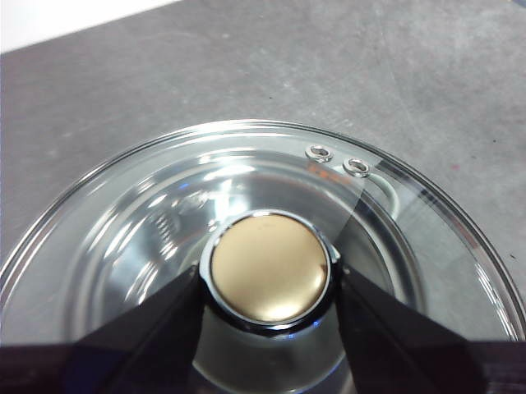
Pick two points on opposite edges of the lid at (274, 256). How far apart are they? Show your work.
Actual span ≈ 22.7 cm
Edges: (10, 256), (497, 256)
Span in pixels = 497 − 10 = 487 px
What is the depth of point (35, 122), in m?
0.49
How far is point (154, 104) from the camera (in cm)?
52.5
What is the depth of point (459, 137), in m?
0.54
